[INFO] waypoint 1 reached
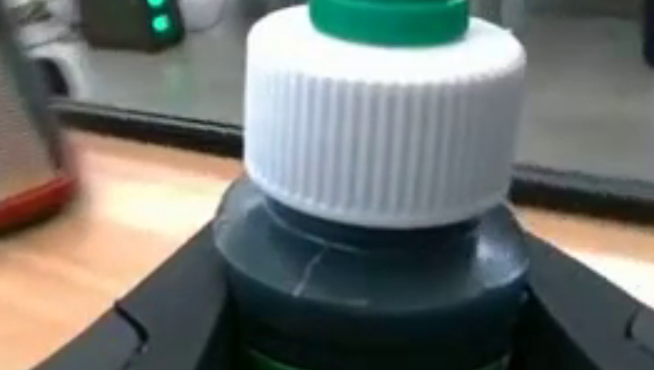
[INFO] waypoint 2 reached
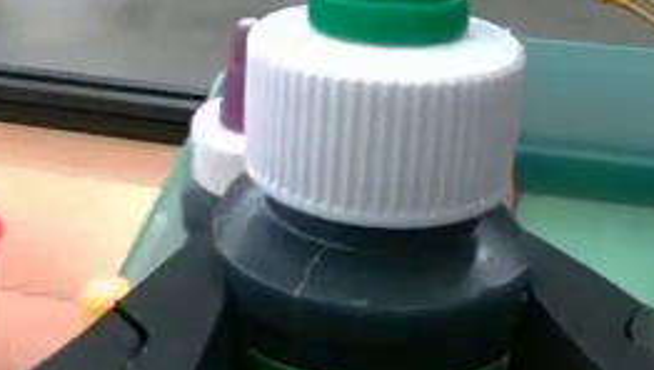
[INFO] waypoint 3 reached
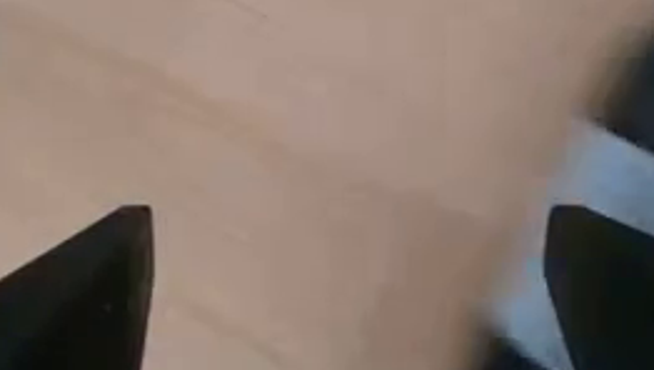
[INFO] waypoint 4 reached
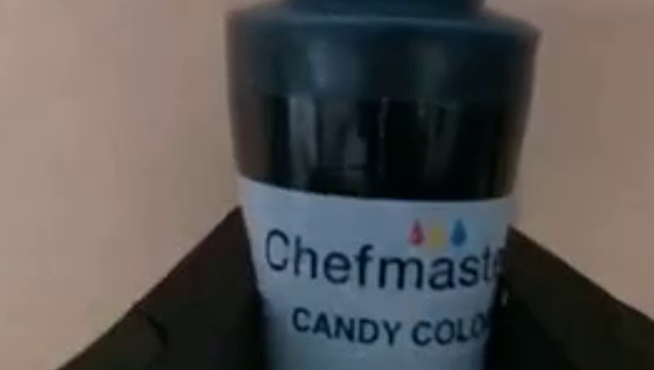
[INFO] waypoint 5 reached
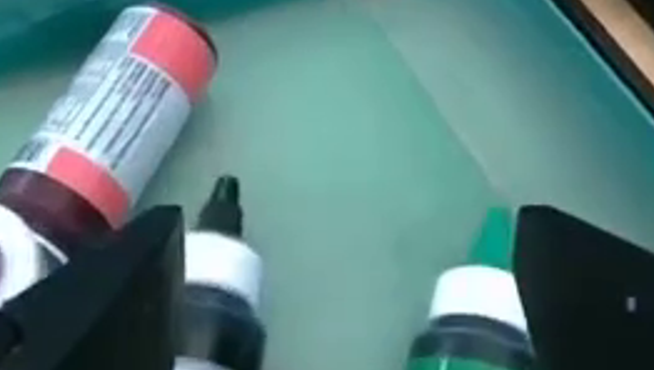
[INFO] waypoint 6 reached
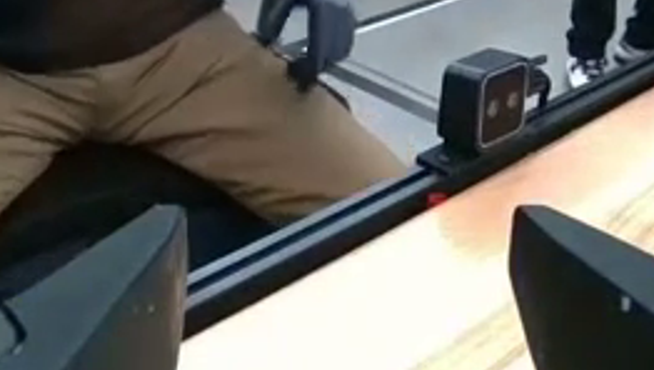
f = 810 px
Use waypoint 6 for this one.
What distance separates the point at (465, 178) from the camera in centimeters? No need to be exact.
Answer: 45cm or so.
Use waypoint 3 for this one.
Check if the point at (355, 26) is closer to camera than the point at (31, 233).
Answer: yes
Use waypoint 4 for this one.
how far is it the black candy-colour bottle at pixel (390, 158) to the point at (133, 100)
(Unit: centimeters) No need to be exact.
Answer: Somewhere around 4cm.
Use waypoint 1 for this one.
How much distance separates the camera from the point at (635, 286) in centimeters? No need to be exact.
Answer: That's 40cm.
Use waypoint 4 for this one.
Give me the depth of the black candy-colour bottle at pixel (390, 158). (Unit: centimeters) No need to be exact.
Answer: Somewhere near 8cm.
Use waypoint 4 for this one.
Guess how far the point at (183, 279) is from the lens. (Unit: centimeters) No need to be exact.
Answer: 8cm or so.
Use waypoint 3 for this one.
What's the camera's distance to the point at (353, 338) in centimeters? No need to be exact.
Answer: 17cm from the camera.
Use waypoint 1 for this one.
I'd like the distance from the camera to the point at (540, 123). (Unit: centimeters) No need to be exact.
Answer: 253cm from the camera.
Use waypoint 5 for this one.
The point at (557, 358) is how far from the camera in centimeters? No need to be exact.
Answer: 10cm, roughly.
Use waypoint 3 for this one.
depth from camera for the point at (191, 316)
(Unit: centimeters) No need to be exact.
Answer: Roughly 18cm from the viewpoint.
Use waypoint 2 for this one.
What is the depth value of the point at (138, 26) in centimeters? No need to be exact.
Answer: I'd estimate 236cm.
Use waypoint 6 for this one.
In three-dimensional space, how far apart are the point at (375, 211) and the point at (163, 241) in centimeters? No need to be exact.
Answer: ~33cm
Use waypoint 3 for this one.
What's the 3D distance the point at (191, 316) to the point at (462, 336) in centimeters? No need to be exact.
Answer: ~6cm
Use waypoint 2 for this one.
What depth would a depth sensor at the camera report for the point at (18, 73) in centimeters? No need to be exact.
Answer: Looks like 37cm.
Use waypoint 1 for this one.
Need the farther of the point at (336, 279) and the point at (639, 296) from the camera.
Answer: The point at (639, 296), it's more distant.
